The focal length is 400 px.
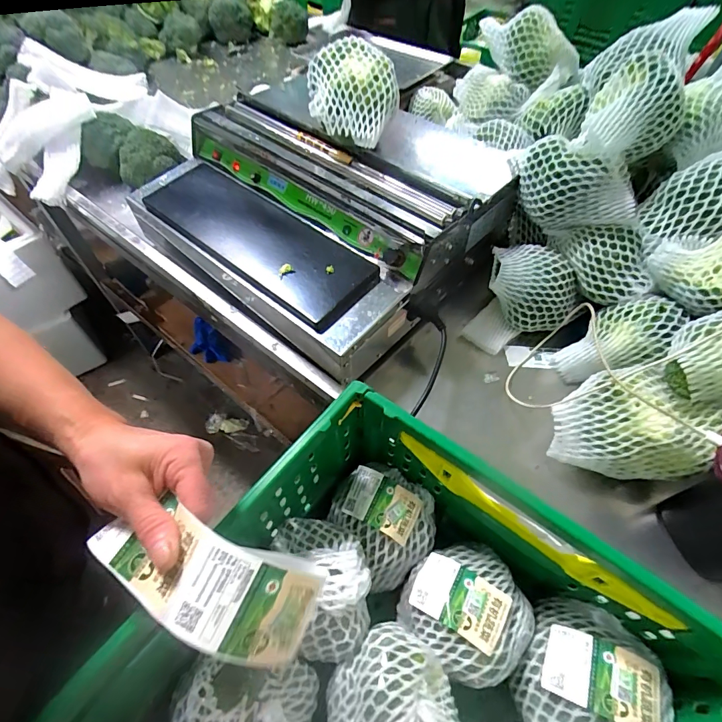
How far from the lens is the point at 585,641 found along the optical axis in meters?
0.37

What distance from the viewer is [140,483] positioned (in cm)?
26.2

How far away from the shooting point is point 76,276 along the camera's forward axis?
1237mm

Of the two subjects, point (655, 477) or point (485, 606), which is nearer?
point (485, 606)

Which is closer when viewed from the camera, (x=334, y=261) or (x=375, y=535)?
(x=375, y=535)

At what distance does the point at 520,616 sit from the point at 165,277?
2.199ft

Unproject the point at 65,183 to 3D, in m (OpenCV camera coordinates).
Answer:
(-0.539, -0.324, 0.732)

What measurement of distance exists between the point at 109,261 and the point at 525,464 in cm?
126.8

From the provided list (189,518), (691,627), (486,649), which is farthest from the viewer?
(486,649)

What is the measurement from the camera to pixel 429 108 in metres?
0.89

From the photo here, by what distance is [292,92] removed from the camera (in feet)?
2.98

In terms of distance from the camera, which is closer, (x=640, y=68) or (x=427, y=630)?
(x=427, y=630)

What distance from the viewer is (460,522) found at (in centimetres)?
47.5

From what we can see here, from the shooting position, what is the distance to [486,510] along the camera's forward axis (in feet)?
1.30

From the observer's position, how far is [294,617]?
257 mm

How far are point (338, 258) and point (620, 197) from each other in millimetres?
381

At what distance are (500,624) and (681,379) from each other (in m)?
0.33

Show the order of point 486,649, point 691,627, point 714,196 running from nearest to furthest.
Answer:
1. point 691,627
2. point 486,649
3. point 714,196

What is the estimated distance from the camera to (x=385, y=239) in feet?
1.80

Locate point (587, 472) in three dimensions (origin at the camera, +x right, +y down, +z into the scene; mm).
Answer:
(290, 142, 515)

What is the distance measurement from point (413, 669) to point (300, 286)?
0.42 metres

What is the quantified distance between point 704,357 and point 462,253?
0.32 metres

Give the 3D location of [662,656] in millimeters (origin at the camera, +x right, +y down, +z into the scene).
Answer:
(272, 266, 365)
